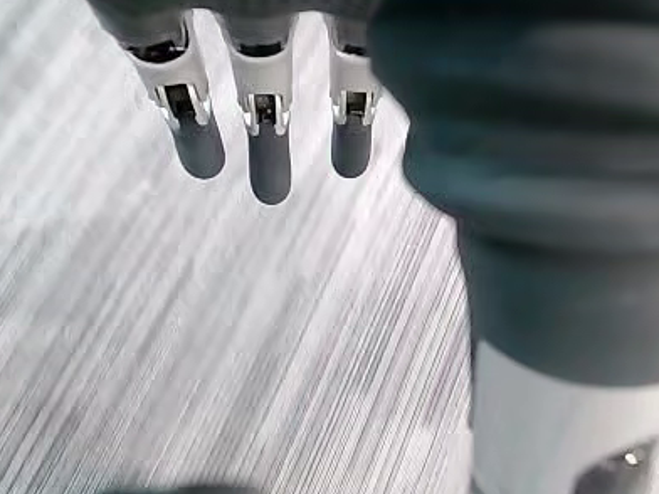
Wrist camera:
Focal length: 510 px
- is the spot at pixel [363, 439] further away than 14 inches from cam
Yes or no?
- Yes
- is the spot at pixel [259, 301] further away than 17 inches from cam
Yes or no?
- Yes
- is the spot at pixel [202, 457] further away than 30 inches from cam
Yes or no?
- No
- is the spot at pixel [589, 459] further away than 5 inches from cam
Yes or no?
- No
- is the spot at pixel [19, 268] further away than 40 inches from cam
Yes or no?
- No
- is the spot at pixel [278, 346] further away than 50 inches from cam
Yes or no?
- No
